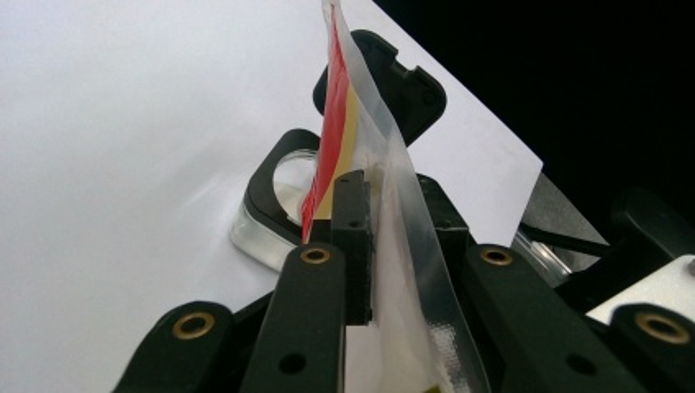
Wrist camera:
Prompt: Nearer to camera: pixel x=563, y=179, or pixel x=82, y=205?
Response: pixel x=82, y=205

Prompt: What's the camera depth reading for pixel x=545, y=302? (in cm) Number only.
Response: 6.3

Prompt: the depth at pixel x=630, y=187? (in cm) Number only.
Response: 42.9

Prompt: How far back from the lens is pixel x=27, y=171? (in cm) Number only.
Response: 23.9

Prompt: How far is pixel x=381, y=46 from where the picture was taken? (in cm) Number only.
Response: 19.6

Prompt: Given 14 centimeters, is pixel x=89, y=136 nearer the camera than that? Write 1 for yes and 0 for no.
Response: 0

